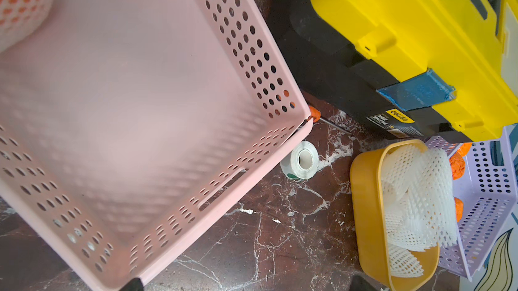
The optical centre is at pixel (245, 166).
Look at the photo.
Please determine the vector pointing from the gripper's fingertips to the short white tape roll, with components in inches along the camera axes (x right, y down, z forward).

3.1, -2.1, 8.2

